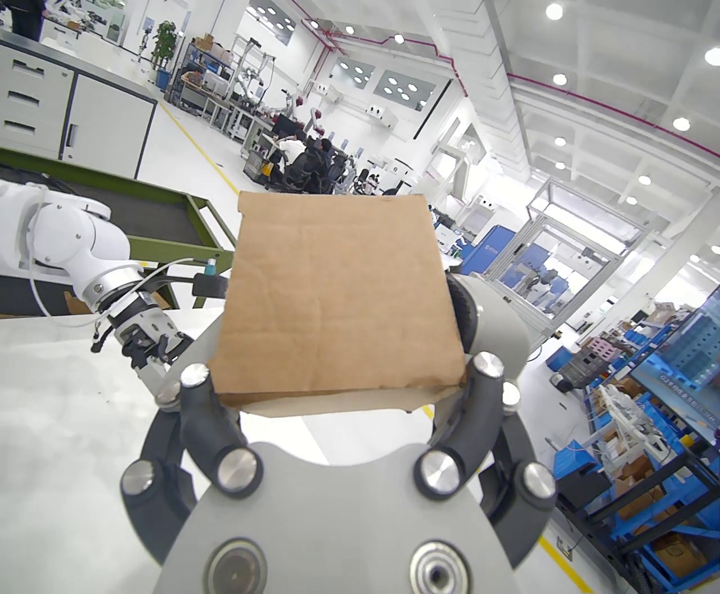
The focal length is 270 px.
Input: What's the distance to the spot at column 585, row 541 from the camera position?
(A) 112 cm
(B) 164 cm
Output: B
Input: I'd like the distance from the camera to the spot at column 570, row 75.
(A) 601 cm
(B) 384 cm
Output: B
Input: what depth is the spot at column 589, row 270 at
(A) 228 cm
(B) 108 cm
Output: A
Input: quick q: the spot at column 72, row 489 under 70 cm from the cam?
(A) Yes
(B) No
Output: A
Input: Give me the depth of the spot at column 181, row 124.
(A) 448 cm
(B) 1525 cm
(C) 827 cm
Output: A
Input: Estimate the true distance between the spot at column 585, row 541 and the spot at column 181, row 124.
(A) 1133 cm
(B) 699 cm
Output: B
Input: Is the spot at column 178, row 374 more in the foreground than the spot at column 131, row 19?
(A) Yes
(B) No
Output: A
